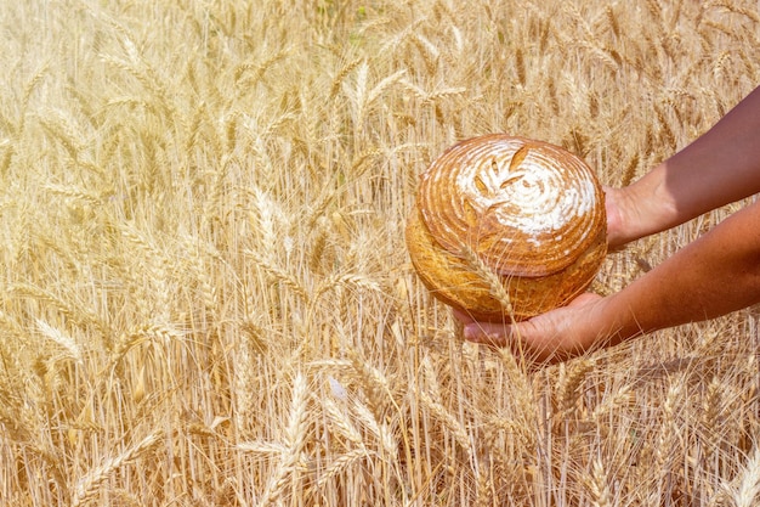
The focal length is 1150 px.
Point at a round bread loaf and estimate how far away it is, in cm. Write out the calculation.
Location: (508, 226)
Edges: (406, 234), (605, 219)
Apparent span = sqrt((605 - 406)**2 + (234 - 219)**2) = 200 px
Physical span ~ 23.5 cm
Distance from the camera = focal length * physical span / apparent span = 1150 * 23.5 / 200 = 135.1 cm
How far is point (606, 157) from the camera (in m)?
1.902
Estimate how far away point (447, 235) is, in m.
1.348
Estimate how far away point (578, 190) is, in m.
1.356
